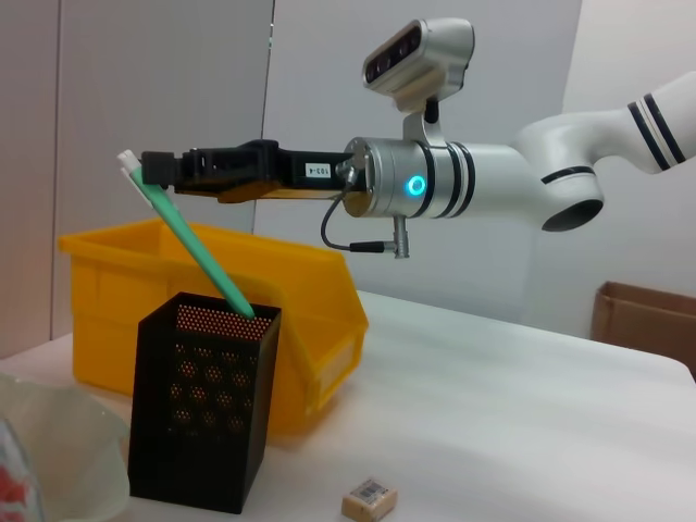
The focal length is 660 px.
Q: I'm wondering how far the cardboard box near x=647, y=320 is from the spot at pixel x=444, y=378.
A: 90 in
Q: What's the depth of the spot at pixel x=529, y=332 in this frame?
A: 33 in
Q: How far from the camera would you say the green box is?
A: not in the image
